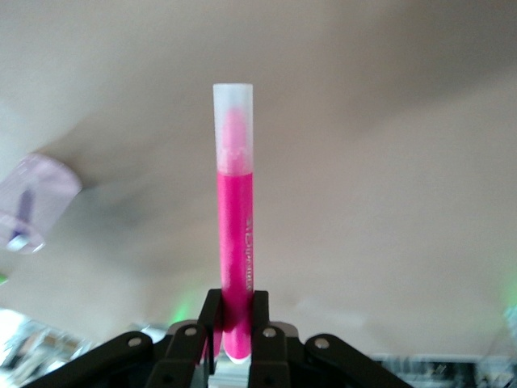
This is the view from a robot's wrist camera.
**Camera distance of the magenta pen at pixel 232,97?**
Approximately 11.0cm.

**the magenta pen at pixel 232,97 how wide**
I'd say 1.4cm.

